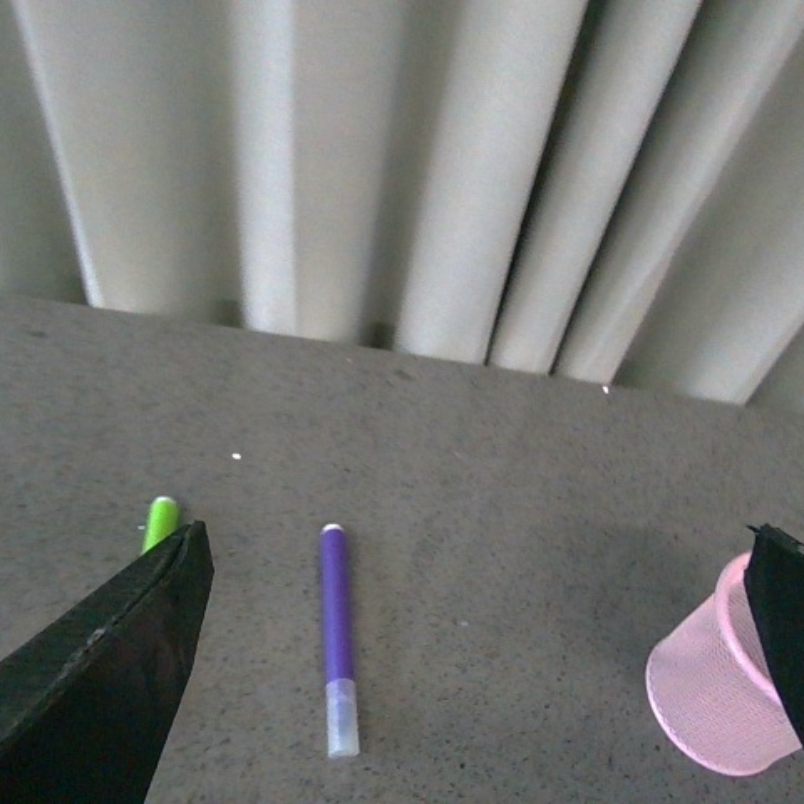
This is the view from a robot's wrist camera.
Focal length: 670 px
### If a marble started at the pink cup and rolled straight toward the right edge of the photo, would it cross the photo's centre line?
no

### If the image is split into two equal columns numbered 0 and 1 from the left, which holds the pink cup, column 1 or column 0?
column 1

